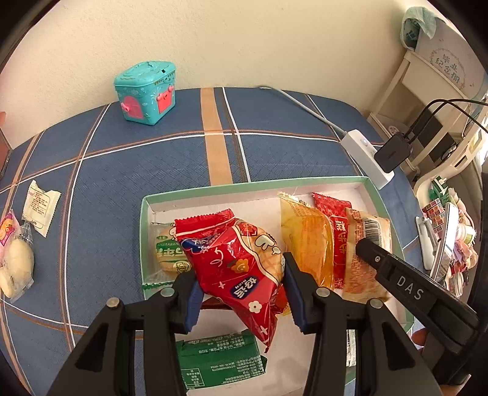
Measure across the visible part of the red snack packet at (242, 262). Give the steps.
True span ≈ 4.5 cm
Opposite edges: (211, 295), (269, 234)
Span in pixels = √((269 − 211)² + (295 − 234)²) = 84 px
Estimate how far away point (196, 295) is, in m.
0.082
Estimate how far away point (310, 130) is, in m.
0.297
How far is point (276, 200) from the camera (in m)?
0.216
